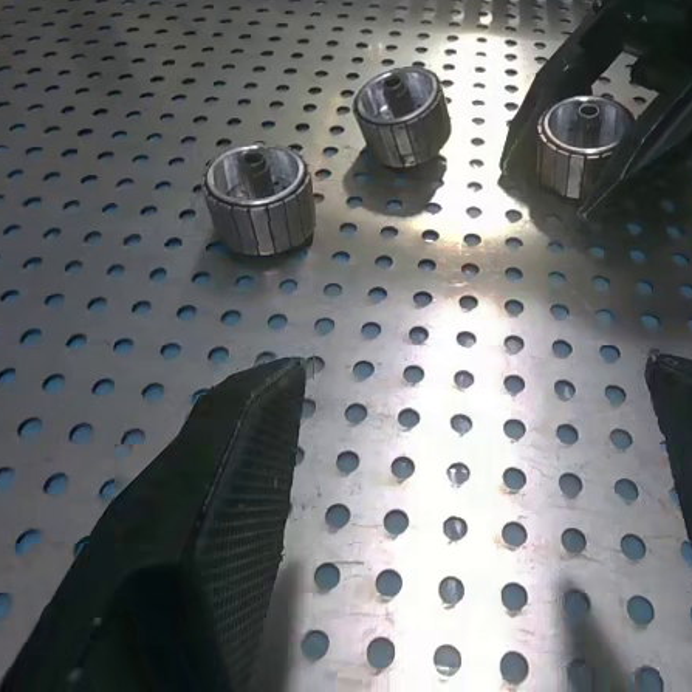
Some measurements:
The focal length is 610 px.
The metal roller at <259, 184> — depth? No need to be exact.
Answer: About 20 cm
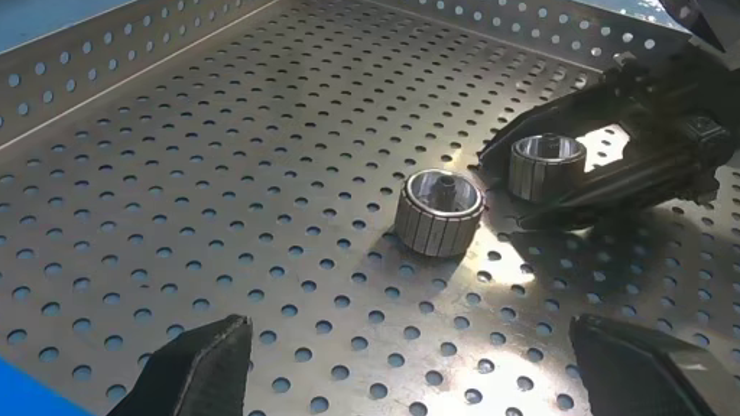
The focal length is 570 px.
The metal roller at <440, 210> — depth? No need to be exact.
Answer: About 24 cm
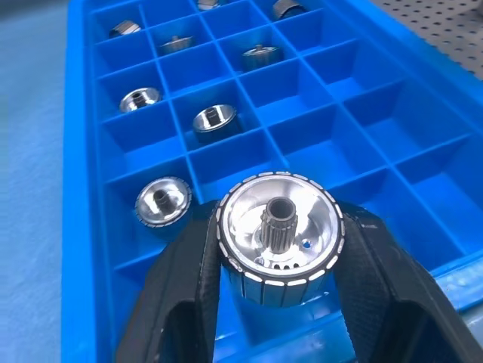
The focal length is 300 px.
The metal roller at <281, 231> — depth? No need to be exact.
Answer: About 8 cm
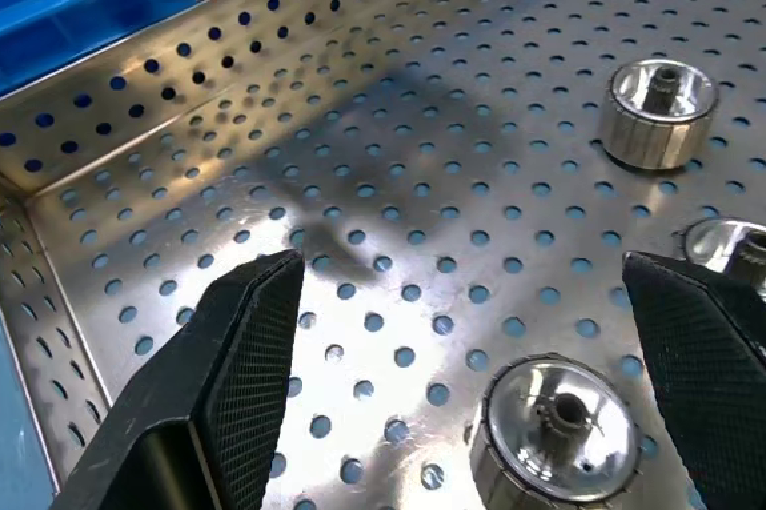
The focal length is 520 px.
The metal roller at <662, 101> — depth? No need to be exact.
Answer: About 17 cm
